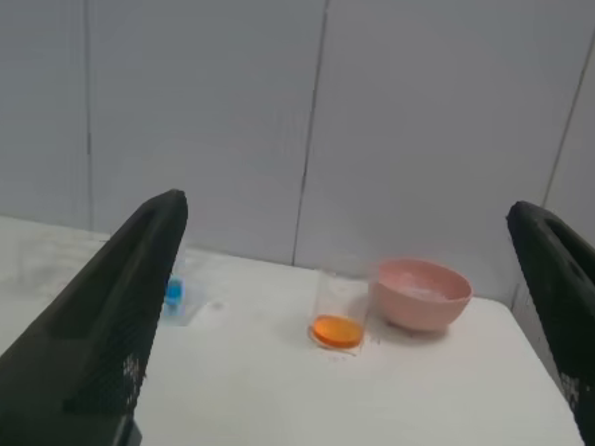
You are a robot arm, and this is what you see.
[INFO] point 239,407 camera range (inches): 17.7
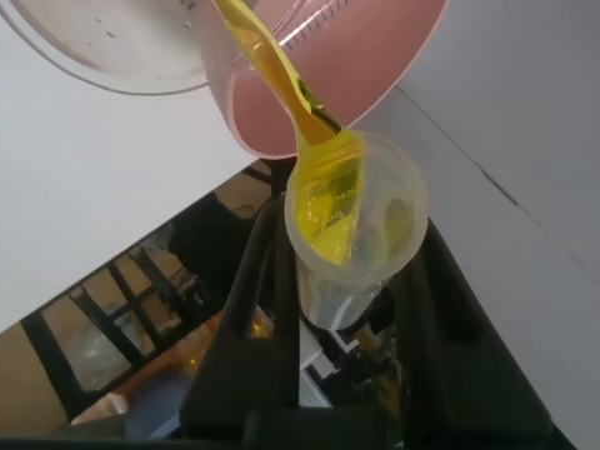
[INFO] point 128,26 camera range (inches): 8.1
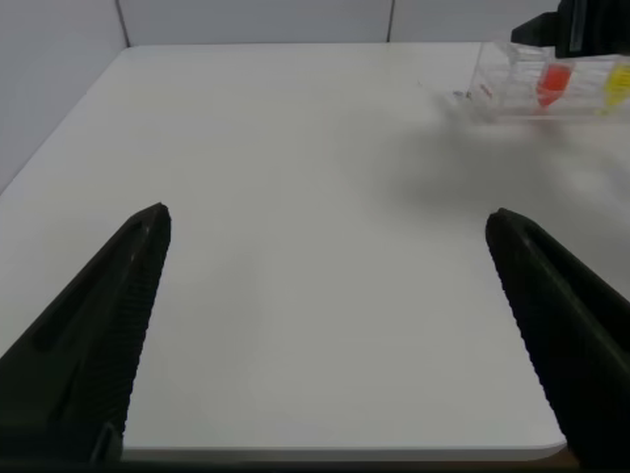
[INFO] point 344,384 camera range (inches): 9.6
